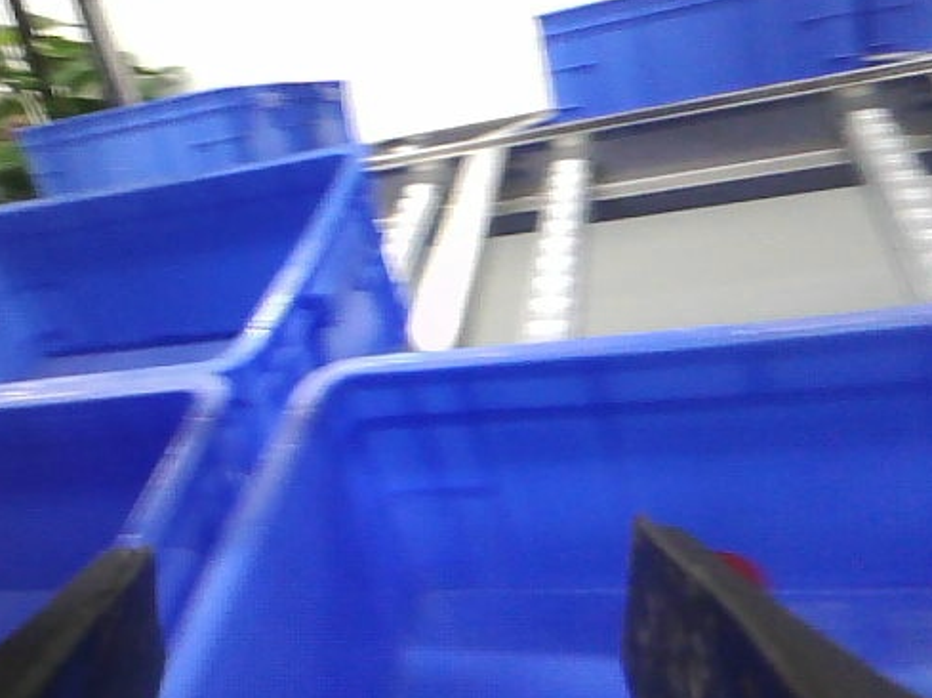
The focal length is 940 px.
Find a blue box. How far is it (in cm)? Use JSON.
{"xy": [189, 136], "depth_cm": 163.4}
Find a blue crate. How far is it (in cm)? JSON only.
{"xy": [769, 25], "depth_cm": 134.1}
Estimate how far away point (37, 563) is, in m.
0.63
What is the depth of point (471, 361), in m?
0.46
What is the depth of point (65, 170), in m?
1.74
